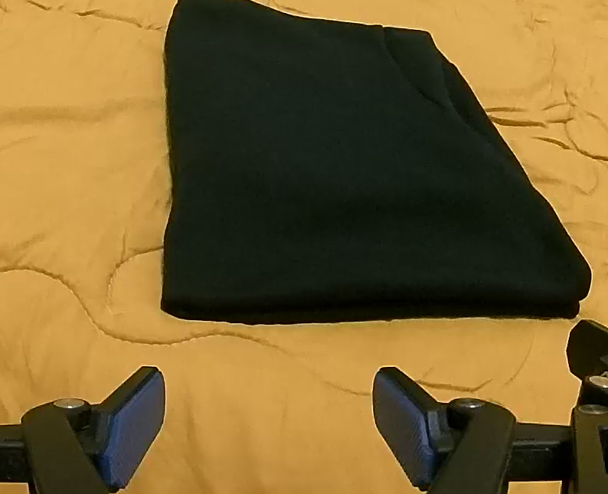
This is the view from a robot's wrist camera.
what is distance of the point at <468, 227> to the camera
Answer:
about 349 mm
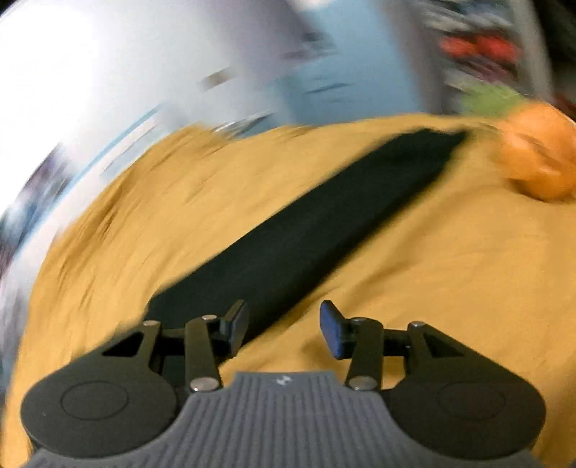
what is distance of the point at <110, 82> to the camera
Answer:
about 1318 mm
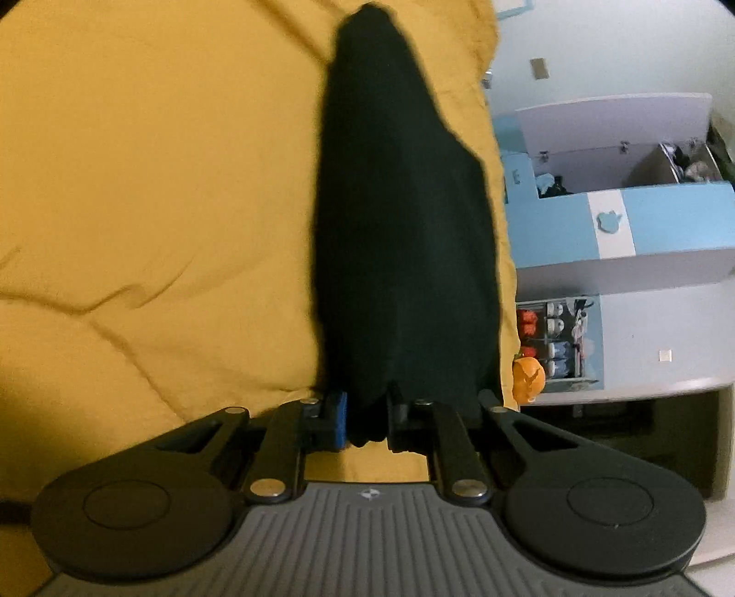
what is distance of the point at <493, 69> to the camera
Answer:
about 1707 mm
